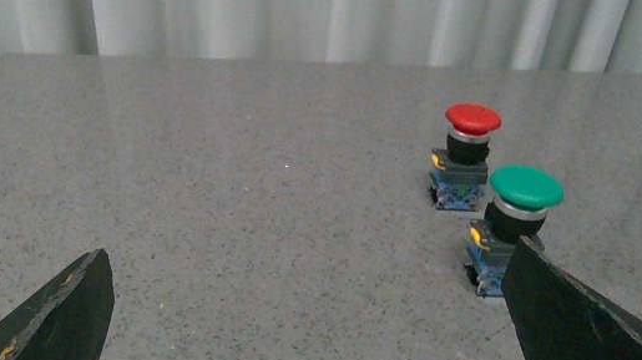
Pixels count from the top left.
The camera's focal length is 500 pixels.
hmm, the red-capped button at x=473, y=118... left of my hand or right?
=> Right.
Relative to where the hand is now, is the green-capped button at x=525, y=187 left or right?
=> Right.
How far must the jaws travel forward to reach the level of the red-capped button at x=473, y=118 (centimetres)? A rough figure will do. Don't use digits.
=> Twenty-four centimetres.
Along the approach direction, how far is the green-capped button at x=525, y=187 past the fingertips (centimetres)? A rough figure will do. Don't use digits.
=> Fifteen centimetres.
